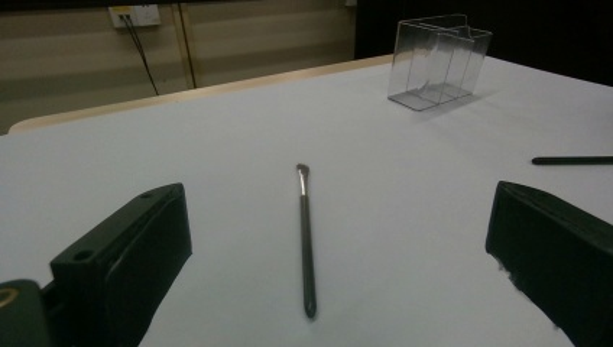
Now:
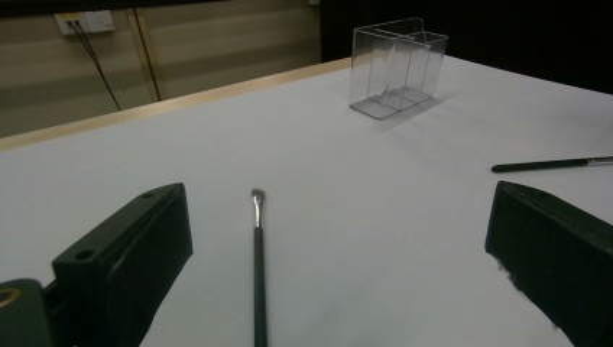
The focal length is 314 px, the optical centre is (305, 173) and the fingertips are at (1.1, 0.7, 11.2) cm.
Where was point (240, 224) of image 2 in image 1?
[283, 196]
